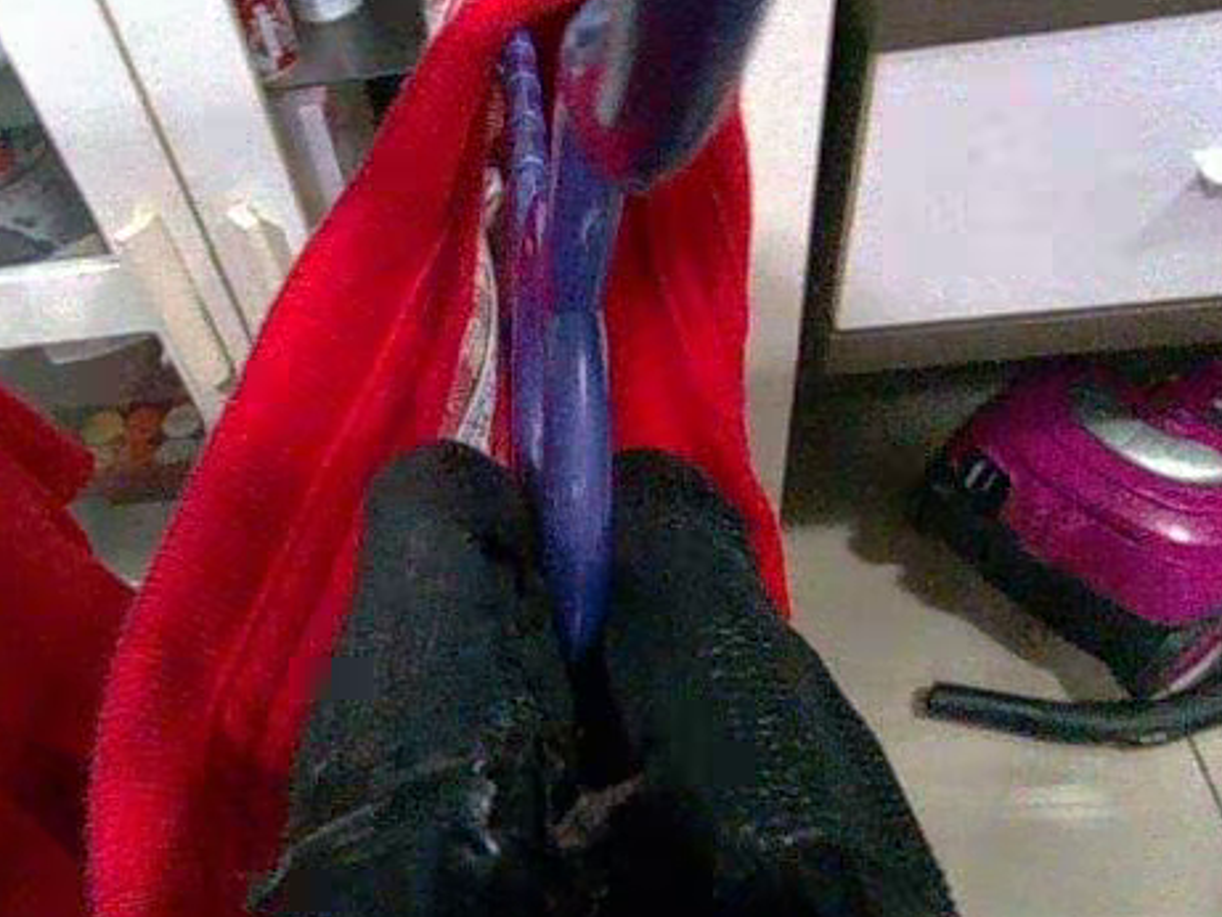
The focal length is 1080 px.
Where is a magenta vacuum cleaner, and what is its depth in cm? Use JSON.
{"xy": [1109, 502], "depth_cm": 80.4}
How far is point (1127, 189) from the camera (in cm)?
62.7
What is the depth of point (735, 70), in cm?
6.1
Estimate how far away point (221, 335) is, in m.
0.734
